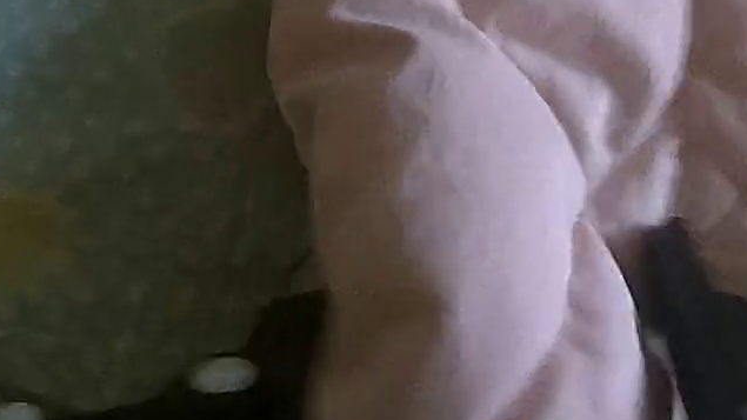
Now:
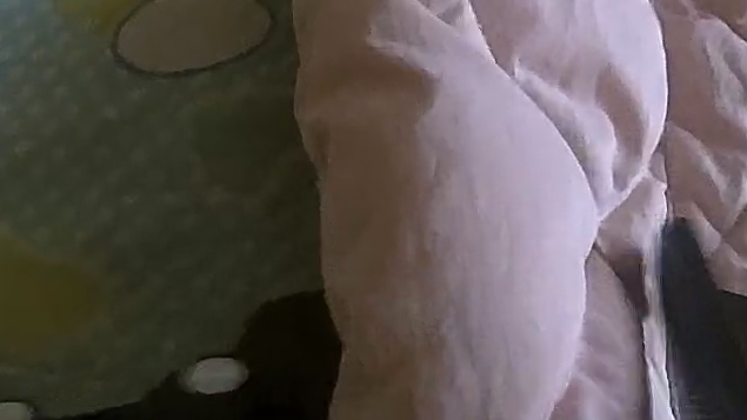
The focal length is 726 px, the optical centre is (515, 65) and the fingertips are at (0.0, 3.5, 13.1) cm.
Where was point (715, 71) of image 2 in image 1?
[742, 11]
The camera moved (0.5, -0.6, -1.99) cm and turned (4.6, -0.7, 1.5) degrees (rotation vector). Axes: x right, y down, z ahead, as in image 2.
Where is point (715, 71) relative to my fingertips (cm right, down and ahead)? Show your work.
Same point in image 1: (742, 11)
Lens distortion: too large to triangulate
Depth by eye ~ 15.4 cm
Right of the camera ~ 4.4 cm
Down from the camera ~ 0.1 cm
Offset = (right, down, depth) - fingertips = (4.4, 0.1, 15.4) - (0.0, 3.5, 13.1) = (4.4, -3.4, 2.3) cm
Would closing now pinch that exact spot? no
